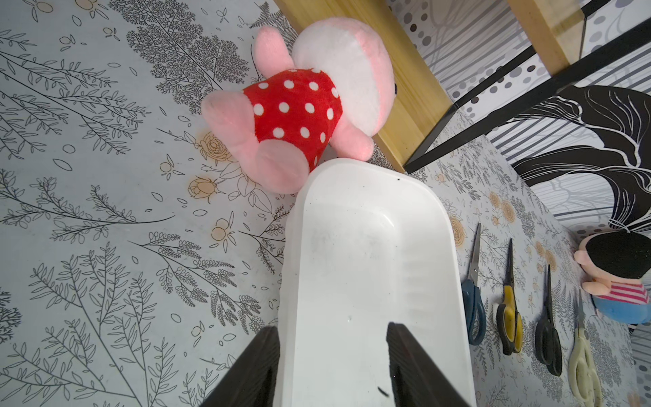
the depth at point (410,242)?

24.6 cm.

For point (528,149) and point (249,329), whose distance to the camera is larger?

Point (528,149).

Camera-to-point (485,327) range?

29.5 cm.

